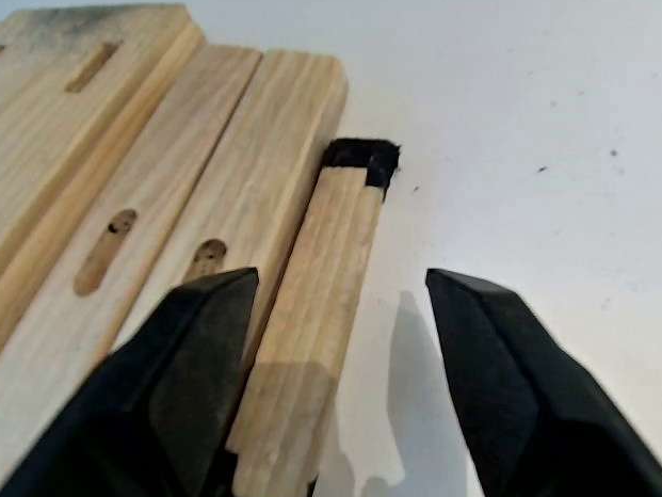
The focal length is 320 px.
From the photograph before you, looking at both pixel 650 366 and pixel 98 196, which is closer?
pixel 650 366

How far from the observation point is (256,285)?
0.324 ft

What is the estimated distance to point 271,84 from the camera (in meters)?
0.14

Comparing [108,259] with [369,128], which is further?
[369,128]

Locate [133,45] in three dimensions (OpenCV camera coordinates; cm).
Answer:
(-9.2, -9.4, 15.5)

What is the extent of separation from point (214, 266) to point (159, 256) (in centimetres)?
2.1

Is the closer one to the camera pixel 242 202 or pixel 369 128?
pixel 242 202

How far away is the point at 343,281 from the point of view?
10.7 centimetres

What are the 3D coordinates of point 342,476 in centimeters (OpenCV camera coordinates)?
(0.3, 6.5, 8.9)

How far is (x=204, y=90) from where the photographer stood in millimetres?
144

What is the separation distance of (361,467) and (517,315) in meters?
0.06

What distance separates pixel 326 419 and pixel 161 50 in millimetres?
172

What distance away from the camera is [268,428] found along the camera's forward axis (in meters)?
0.09

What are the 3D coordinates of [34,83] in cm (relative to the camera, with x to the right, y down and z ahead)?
(-13.7, -7.6, 15.2)

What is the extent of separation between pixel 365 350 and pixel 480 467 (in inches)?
1.75

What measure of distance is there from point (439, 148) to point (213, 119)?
93 millimetres

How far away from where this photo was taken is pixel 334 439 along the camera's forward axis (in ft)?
0.31

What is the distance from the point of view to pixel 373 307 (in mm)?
110

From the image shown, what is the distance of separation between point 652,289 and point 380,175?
96 millimetres

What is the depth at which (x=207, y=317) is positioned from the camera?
0.07m

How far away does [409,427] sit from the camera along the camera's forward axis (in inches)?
3.64
